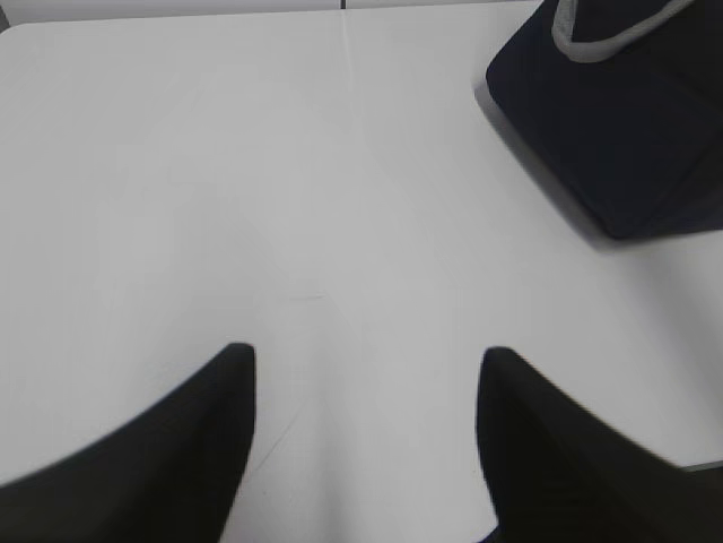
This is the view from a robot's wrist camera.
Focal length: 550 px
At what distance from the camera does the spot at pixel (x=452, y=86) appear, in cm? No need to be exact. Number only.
57
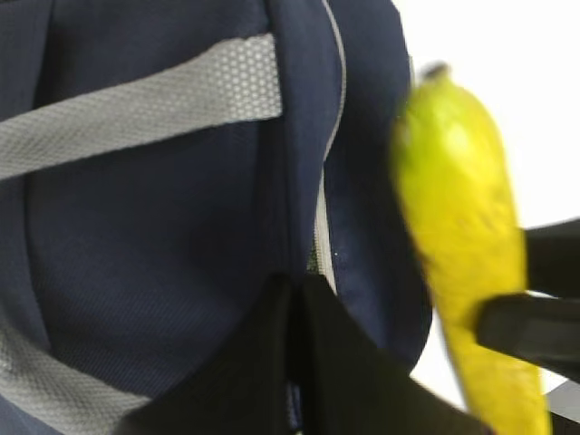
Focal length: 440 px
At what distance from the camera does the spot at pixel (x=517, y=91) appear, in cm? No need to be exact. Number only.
51
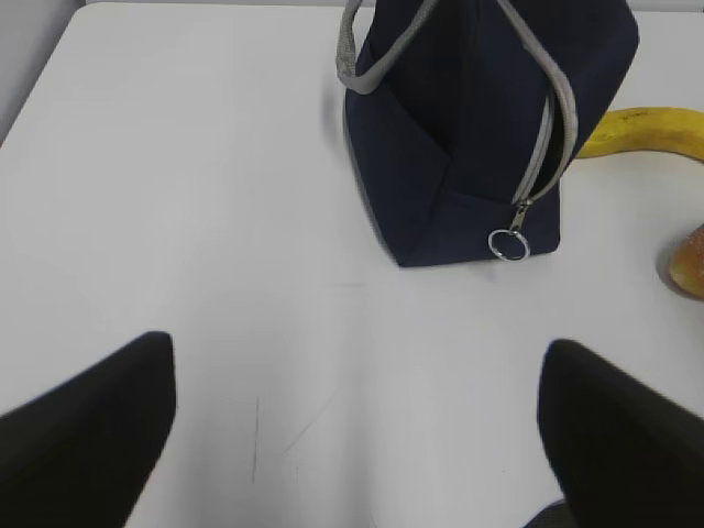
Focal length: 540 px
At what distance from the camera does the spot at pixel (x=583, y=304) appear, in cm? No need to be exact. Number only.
40
